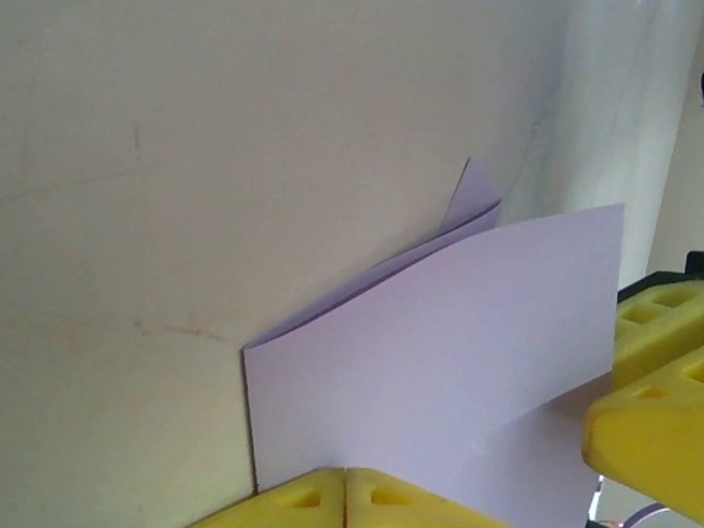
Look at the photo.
<question>From where this photo was taken, how far away is the spot at pixel (568, 470) (centimeters)?</question>
<answer>14.3 cm.</answer>
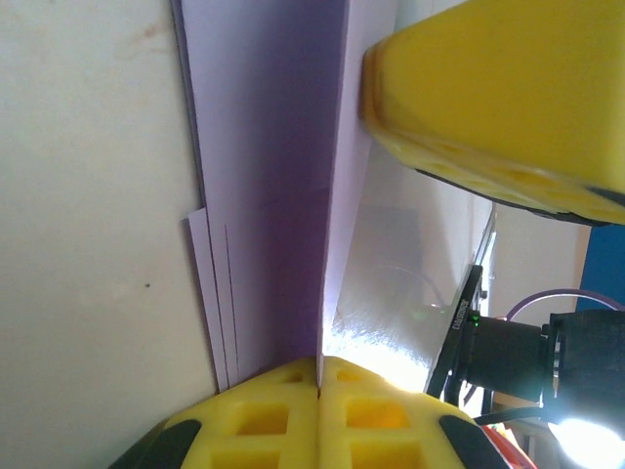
<question>From where this photo was taken, how far away is the spot at pixel (350, 339) (centimeters)?</question>
<answer>13.6 cm.</answer>
